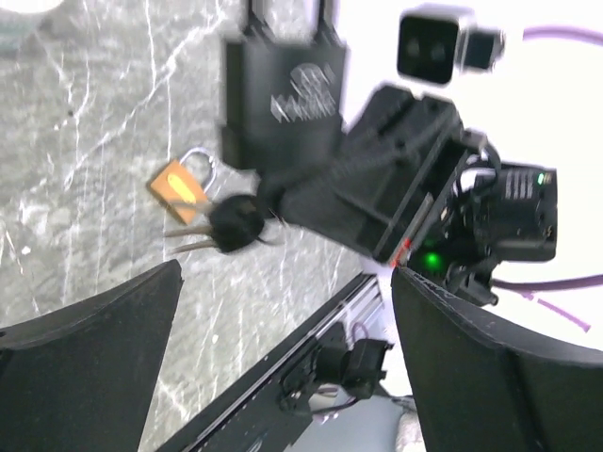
### which way would the small brass padlock @ (174,185) have to go, left or right, to be in the middle of the frame horizontally?
right

### Answer right or left: where is the black padlock @ (284,85) relative to the small brass padlock @ (174,185) in the photo?
right

### Is the width of the small brass padlock @ (174,185) small enough for fingers that open to 3 centimeters?
no

### On screen, is the key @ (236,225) positioned down or up compared with the black padlock @ (284,85)?
down

### Where the key @ (236,225) currently is, that's where the small brass padlock @ (174,185) should go; what's the move in the camera's left/right, up/down and forward/back directions?
12.0 centimeters right / 4.9 centimeters down / 26.8 centimeters back

### The black padlock @ (284,85) is the goal; which way does the small brass padlock @ (174,185) move relative to the camera: farther or closer?
closer

